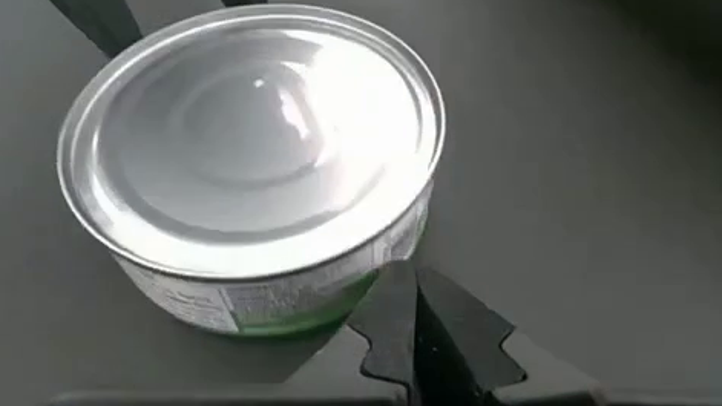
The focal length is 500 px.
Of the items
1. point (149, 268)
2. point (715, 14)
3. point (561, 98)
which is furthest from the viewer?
point (715, 14)

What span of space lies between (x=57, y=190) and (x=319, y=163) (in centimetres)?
8.6

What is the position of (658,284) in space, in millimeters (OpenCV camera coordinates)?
(76, 21, 125)

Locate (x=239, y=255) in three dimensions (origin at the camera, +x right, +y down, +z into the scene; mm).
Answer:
(-23, 10, 95)

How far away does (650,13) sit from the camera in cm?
19.5

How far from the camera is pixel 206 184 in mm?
104

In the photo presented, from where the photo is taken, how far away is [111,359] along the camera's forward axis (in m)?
0.115

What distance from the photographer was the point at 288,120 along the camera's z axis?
11.5 cm

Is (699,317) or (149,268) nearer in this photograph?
(149,268)

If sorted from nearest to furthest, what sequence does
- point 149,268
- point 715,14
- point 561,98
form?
point 149,268 → point 561,98 → point 715,14

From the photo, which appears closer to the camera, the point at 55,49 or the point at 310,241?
the point at 310,241

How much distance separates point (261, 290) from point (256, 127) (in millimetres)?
38

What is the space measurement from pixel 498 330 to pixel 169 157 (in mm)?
77

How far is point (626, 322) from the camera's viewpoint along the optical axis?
119 millimetres

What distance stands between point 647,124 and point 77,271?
6.85 inches

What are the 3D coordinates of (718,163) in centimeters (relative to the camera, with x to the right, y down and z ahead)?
(11.0, -1.2, 14.9)

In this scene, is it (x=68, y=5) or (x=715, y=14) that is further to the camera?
(x=715, y=14)

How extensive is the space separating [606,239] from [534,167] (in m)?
0.029

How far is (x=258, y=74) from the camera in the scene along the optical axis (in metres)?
0.122

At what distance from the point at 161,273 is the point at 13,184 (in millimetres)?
85

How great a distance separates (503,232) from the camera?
0.442ft

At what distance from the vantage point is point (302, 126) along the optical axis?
0.113 m

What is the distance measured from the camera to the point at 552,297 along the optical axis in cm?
12.3
